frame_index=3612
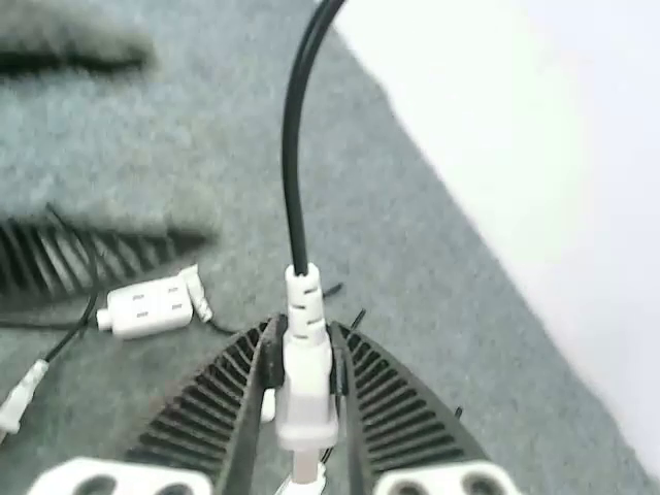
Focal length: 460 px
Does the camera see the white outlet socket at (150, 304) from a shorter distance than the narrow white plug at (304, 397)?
no
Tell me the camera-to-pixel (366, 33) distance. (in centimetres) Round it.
53cm
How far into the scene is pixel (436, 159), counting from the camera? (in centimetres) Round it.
52cm
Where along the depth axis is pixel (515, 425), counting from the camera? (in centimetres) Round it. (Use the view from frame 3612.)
42cm
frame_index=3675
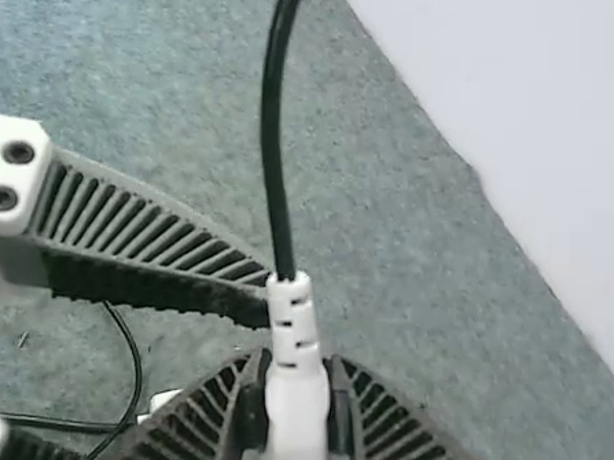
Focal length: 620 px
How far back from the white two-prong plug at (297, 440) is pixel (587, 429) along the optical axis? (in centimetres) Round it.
35cm
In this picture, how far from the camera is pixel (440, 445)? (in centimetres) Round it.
10cm
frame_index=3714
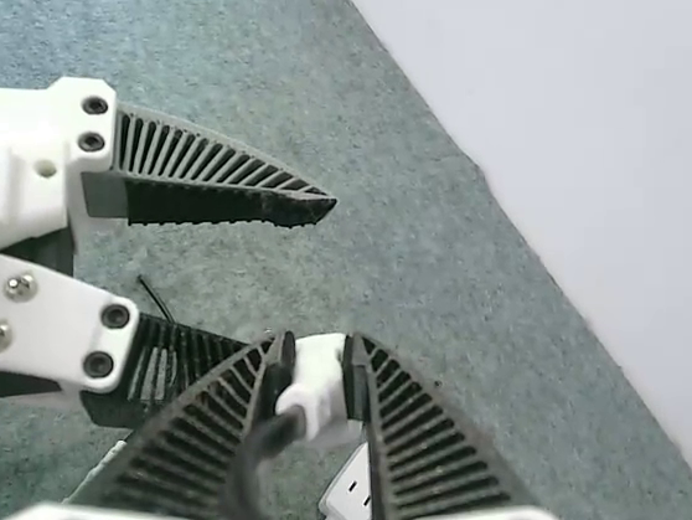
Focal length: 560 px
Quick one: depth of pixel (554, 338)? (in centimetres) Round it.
50cm
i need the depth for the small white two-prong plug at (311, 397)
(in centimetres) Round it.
12cm
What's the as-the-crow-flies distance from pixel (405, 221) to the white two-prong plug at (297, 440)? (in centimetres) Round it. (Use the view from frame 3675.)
42cm
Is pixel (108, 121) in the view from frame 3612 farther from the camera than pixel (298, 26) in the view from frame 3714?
no
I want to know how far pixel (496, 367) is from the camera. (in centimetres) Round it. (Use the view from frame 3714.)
45cm
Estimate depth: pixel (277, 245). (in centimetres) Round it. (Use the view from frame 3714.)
44cm
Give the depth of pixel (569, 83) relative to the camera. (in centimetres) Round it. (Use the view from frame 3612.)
39cm
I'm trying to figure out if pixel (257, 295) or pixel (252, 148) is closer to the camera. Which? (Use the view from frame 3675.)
pixel (257, 295)
